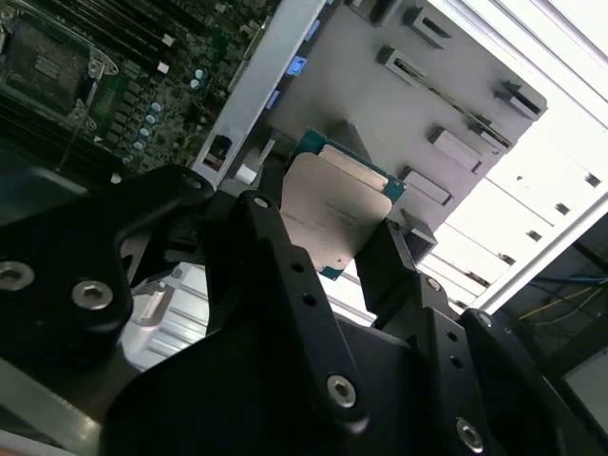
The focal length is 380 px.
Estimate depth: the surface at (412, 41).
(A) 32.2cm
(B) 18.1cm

A

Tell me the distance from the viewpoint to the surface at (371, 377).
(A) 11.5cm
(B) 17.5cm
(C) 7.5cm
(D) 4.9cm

C

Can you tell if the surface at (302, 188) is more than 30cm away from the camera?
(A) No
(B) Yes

A

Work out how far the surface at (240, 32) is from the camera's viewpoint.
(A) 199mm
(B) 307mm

B

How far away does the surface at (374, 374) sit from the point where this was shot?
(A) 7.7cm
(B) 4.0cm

A

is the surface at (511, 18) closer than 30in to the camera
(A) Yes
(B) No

A

